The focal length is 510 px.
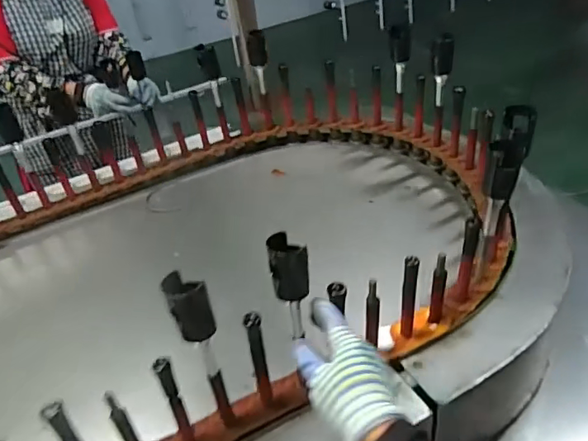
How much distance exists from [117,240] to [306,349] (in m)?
0.712

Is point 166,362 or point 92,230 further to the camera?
point 92,230

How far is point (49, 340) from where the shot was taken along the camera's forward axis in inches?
41.27

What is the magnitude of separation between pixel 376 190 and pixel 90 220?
2.005 feet

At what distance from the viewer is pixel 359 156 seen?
1175mm

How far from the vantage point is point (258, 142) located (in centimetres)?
122.0

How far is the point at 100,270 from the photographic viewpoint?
1.105 m

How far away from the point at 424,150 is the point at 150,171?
0.593 meters

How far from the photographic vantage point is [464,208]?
3.123 feet

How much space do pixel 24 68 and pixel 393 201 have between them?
107.9 cm

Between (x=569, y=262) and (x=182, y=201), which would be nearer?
(x=569, y=262)

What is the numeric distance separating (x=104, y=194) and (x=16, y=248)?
0.676 ft

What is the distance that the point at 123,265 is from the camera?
3.612 feet

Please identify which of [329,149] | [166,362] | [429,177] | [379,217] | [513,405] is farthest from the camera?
[329,149]

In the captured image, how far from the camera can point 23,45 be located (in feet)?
4.625

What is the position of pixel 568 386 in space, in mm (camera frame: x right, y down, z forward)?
(479, 290, 910)

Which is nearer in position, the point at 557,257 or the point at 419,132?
the point at 557,257

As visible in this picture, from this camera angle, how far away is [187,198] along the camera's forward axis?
1165 mm

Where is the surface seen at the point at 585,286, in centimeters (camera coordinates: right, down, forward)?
(50.5, 11.5, 90.1)

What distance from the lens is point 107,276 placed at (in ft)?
3.611

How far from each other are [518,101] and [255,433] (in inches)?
81.83

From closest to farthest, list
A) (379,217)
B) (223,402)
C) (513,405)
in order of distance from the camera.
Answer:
(223,402), (513,405), (379,217)

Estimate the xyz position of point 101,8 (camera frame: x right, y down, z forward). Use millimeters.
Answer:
(-599, -661, 1588)
